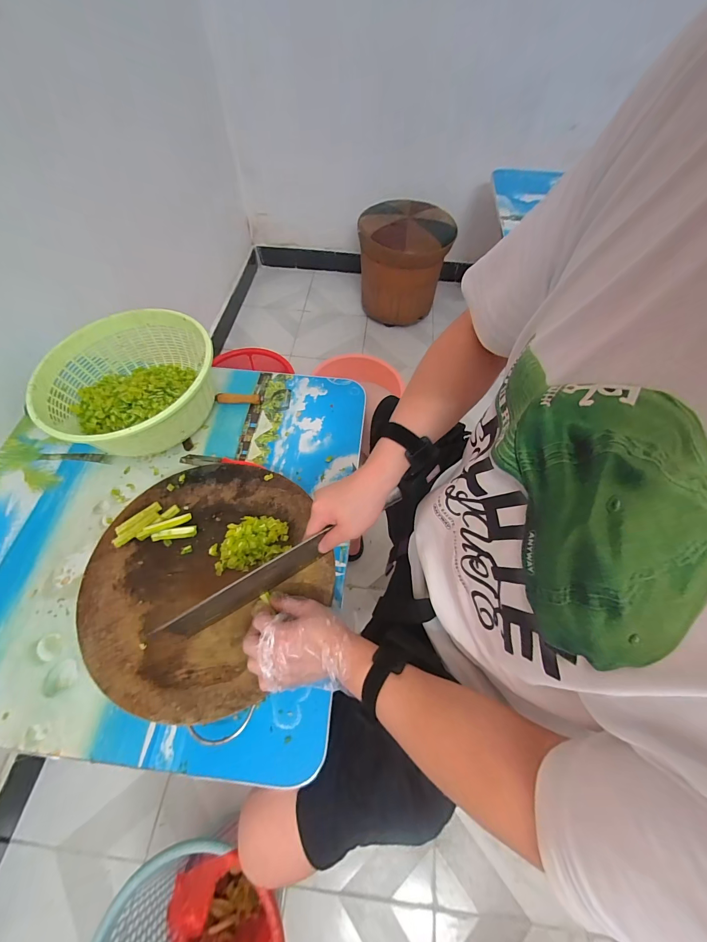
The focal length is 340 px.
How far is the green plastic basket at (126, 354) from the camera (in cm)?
60.1
